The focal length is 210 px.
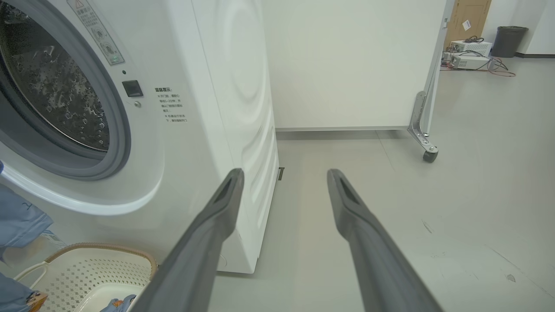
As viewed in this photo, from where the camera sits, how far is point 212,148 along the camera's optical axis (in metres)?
0.31

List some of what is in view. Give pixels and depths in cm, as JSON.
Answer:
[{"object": "basket", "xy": [99, 269], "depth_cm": 53.2}, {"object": "washing machine", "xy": [208, 108], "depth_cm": 29.4}]

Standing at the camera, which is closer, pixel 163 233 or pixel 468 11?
pixel 163 233

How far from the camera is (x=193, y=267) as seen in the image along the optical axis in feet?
0.21

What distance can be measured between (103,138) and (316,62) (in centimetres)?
79.8

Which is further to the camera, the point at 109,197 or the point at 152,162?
the point at 109,197

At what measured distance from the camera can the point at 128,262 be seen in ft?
1.62

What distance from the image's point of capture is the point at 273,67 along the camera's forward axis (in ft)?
3.01

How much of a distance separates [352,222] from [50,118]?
60.2 cm

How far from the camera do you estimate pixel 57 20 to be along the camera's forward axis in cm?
21.9

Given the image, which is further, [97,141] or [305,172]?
[305,172]

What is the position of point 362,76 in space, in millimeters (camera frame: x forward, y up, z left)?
(890, 416, -369)

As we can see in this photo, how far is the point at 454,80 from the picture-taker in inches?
69.73

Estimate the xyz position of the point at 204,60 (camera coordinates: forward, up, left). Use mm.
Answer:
(276, 151, 94)

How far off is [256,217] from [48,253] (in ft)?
2.37

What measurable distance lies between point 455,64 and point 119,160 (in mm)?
3105

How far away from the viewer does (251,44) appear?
47.7 cm

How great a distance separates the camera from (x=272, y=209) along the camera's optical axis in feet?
2.46
